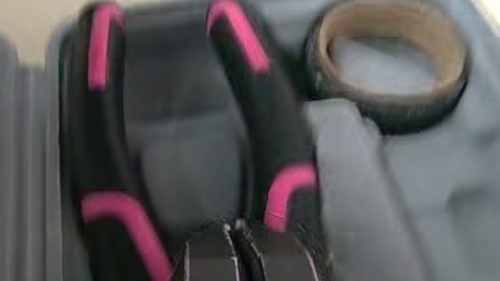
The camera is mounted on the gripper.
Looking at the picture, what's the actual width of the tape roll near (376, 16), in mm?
Around 40 millimetres
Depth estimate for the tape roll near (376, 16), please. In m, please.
Around 0.147 metres
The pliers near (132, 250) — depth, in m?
Around 0.104 metres
